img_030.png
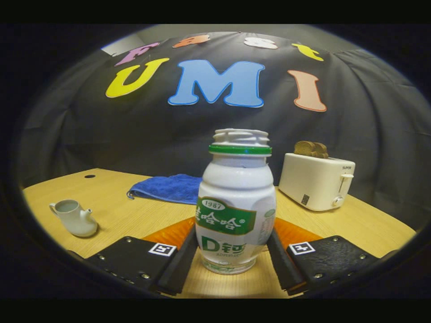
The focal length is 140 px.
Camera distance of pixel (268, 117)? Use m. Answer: 0.442 meters.
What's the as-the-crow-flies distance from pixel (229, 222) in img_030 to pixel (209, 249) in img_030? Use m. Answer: 0.042 meters.
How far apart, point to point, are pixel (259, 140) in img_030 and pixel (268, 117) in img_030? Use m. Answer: 0.424 meters.
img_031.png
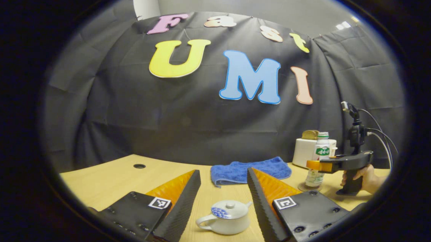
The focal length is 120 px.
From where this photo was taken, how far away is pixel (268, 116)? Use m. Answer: 0.607 meters.
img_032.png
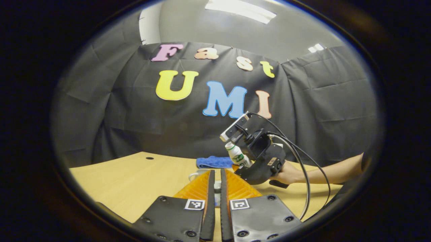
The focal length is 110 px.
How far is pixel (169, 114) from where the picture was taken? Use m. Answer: 0.784 meters.
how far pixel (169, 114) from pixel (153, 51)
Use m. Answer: 0.934 meters.
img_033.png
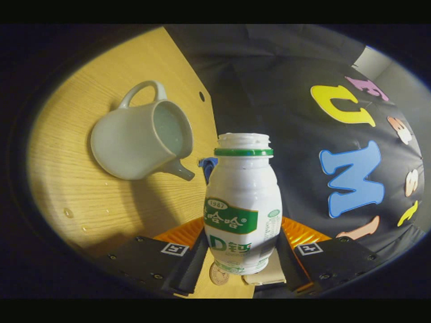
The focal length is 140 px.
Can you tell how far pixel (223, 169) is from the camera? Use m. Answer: 0.088 meters.
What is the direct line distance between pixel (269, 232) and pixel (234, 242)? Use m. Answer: 0.028 meters.
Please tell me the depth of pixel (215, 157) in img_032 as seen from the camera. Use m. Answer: 0.771 meters.
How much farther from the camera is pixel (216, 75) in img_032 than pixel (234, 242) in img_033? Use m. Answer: 0.826 meters.
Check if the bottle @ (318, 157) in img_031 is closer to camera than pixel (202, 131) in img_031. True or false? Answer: True.
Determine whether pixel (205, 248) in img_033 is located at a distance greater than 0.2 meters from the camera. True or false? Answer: False.
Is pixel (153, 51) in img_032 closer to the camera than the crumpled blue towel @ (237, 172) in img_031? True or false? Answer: False.
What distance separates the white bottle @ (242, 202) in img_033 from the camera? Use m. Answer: 0.077 meters.
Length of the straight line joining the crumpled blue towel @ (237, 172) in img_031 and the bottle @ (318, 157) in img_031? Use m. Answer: 0.310 meters.
